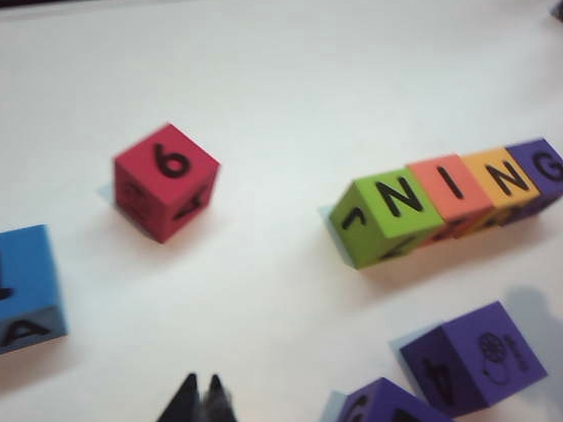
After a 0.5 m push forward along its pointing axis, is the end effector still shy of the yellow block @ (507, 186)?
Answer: no
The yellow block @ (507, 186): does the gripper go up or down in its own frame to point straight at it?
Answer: down
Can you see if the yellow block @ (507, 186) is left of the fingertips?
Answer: no
